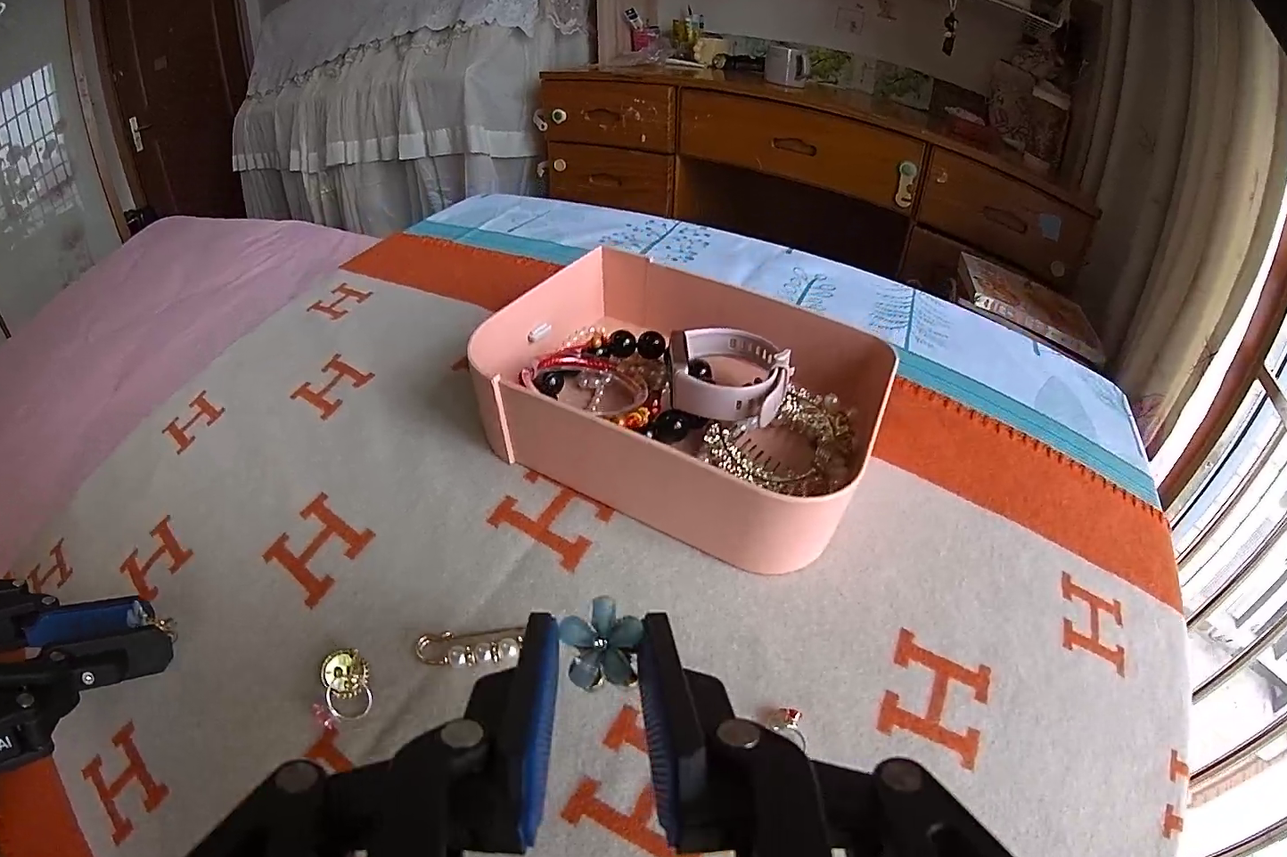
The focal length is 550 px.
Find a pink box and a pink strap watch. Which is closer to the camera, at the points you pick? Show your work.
Pink box: pixel (760, 531), depth ≈ 18.6 cm
Pink strap watch: pixel (755, 402), depth ≈ 22.3 cm
Compare the depths: 18.6 < 22.3
Closer to the camera: pink box
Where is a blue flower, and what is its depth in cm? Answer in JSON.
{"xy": [606, 643], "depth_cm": 12.6}
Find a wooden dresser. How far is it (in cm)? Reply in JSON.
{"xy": [854, 176], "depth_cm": 80.3}
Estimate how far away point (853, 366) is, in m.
0.250
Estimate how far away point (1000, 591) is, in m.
0.189
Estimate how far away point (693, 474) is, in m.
0.186
